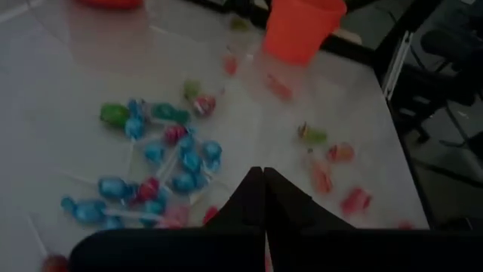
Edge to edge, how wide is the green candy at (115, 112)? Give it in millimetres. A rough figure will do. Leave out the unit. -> 30
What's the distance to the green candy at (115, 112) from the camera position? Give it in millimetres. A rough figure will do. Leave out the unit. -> 281
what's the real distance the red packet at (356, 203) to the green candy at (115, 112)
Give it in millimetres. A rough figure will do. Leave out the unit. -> 315
